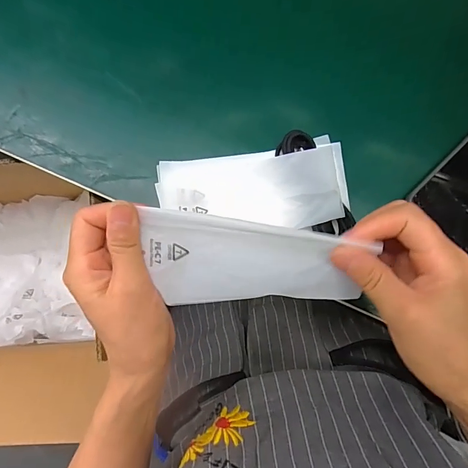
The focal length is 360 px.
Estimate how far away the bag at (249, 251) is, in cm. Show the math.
Endpoints: (142, 248), (345, 240)
Real span ≈ 13.4 cm
Span in the image = √((345 - 142)² + (248 - 240)²) = 203 px
Distance from the camera = focal length × real span / span in the image = 360 × 13.4 / 203 = 23.8 cm
